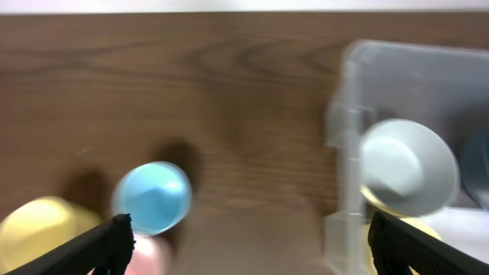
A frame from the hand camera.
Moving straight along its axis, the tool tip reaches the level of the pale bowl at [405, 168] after 21.7 cm.
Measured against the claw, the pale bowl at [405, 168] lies right.
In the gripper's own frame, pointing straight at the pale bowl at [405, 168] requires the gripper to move down.
